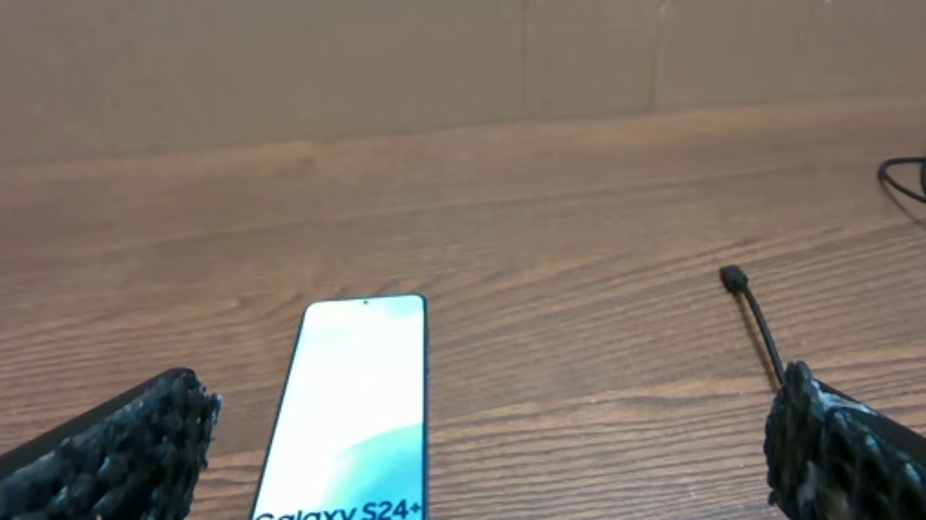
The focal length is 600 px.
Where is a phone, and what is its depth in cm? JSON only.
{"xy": [342, 473], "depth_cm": 26.6}
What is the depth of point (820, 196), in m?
0.497
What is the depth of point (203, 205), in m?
0.497
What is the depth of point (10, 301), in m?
0.388
